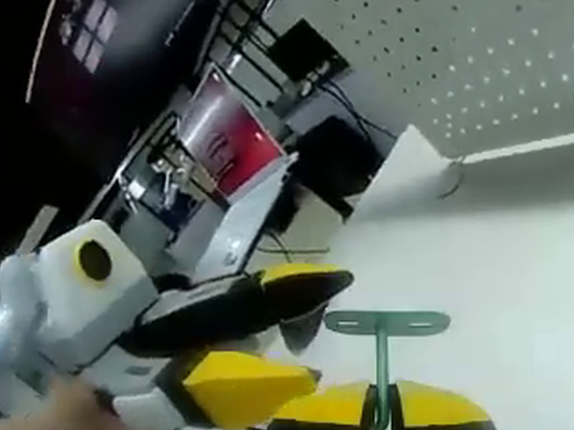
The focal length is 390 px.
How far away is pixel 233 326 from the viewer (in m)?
0.210

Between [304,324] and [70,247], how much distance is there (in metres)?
0.382

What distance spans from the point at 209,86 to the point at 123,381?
0.690m

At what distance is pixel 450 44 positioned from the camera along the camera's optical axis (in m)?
0.311

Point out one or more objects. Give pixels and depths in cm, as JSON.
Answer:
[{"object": "green hook", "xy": [384, 326], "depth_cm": 12.8}]

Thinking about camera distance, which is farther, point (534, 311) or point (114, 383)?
point (534, 311)

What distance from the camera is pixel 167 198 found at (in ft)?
16.687

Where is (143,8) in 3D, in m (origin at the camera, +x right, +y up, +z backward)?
(-0.280, 0.359, -0.595)

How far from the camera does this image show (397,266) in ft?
1.445

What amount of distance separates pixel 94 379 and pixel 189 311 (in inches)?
2.72

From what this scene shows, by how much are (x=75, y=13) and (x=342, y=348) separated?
792 millimetres

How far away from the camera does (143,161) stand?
18.709 ft

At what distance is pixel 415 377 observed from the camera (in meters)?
0.305

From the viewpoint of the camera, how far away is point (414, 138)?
0.641 m

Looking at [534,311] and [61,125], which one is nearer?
[534,311]

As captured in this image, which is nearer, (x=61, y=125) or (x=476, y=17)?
(x=476, y=17)

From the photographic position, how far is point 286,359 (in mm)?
521

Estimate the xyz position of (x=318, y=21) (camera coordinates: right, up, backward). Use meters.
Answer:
(0.028, 0.218, -0.398)
